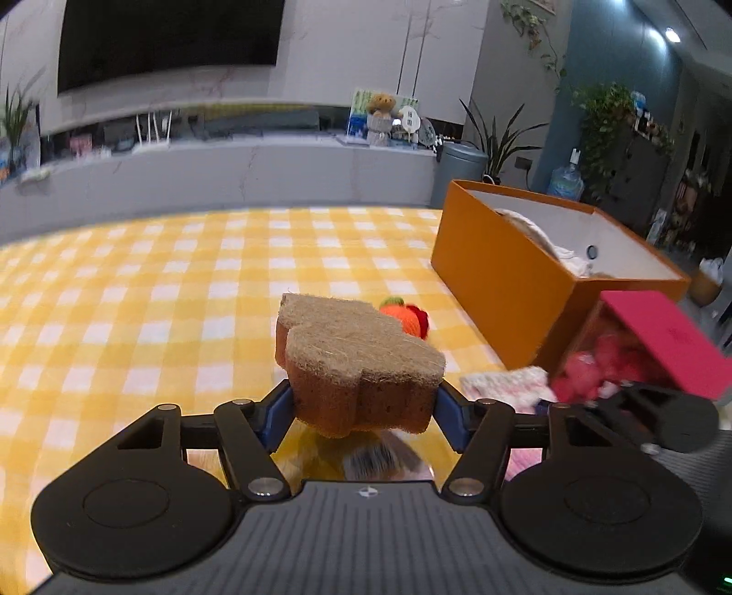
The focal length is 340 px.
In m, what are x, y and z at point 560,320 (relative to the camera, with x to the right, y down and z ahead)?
(0.151, 0.011, 0.239)

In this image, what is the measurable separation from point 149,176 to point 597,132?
2.91 meters

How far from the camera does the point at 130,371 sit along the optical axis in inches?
8.91

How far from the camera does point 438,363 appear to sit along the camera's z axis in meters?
0.15

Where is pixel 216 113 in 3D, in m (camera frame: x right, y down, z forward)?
(-0.777, -0.984, 1.420)

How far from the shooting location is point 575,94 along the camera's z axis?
1.73m

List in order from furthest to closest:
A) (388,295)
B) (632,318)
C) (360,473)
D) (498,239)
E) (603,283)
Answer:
(388,295) → (498,239) → (603,283) → (632,318) → (360,473)

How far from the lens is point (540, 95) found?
1807mm

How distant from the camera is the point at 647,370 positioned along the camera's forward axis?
16.5 cm

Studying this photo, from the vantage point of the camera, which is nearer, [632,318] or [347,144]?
[632,318]

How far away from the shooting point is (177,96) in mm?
1278

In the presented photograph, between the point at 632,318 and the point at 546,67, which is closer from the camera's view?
the point at 632,318

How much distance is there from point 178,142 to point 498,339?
5.489ft

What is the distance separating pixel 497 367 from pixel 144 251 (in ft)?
1.42

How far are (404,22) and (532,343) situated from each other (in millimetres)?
1911

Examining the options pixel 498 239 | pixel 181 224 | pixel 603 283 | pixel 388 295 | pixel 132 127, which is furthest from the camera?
pixel 132 127

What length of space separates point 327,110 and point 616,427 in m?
1.87

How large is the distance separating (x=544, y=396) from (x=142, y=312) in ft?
1.19

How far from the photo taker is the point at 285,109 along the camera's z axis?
153.5cm

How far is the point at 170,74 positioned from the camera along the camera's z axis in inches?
46.62

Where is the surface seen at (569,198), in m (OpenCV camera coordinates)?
(1.477, -0.789, 2.097)

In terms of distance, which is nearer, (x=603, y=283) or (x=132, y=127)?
(x=603, y=283)

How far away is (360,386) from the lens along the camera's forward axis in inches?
5.26
